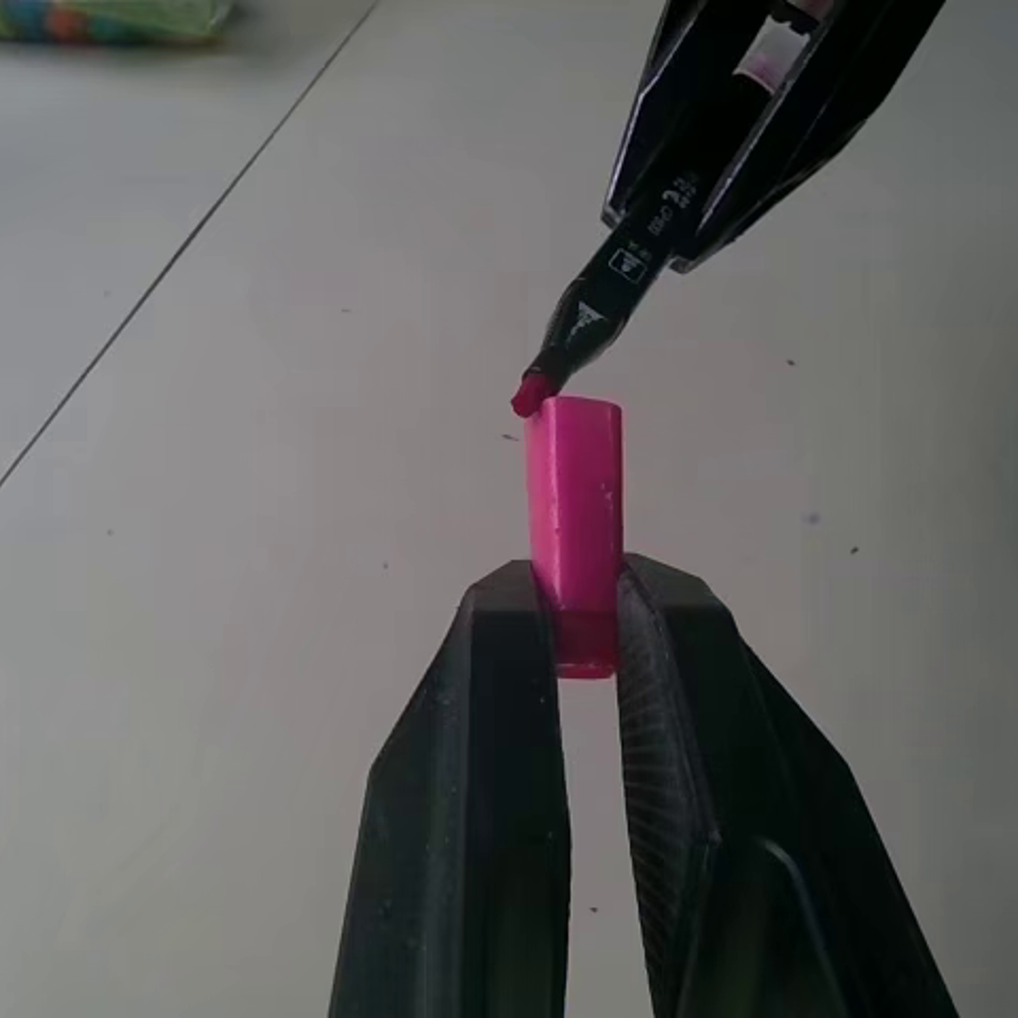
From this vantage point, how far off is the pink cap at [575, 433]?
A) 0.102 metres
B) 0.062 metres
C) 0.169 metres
A
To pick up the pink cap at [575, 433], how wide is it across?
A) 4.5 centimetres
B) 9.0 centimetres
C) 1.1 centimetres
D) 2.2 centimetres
C
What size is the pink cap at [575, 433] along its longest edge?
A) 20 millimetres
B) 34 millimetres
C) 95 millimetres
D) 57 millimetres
B
